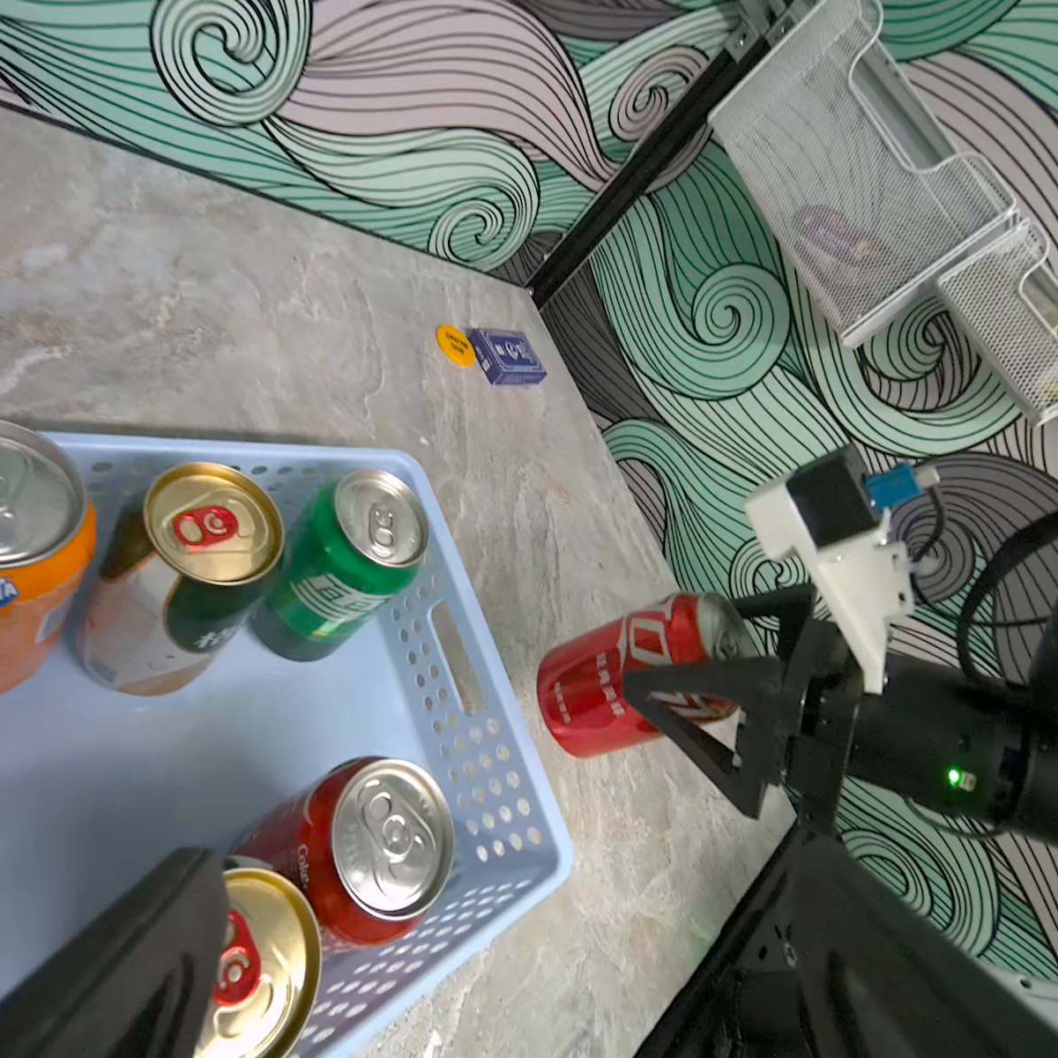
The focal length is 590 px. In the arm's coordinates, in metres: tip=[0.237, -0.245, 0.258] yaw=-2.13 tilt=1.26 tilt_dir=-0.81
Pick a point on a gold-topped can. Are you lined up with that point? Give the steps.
Gold-topped can: at (257, 960)
Going straight down, the gripper lands at: (137, 1000)
Error right in the picture ≈ 0.008 m
Error up in the picture ≈ 0.003 m
Picture right, in the arm's axes = (cos(yaw), sin(yaw)) = (cos(-2.13), sin(-2.13)) = (-0.531, -0.848)
Picture up, in the arm's axes = (-sin(yaw), cos(yaw)) = (0.848, -0.531)
Move = error right * picture right + error up * picture up = 0.008 * (-0.531, -0.848) + 0.003 * (0.848, -0.531) = (-0.002, -0.008) m
New position = tip + move = (0.237, -0.245) + (-0.002, -0.008) = (0.235, -0.253) m
Distance to move = sqrt((-0.002)^2 + (-0.008)^2) = 0.008 m
Lined up (within 0.02 m)? 0.008 < 0.02, so yes
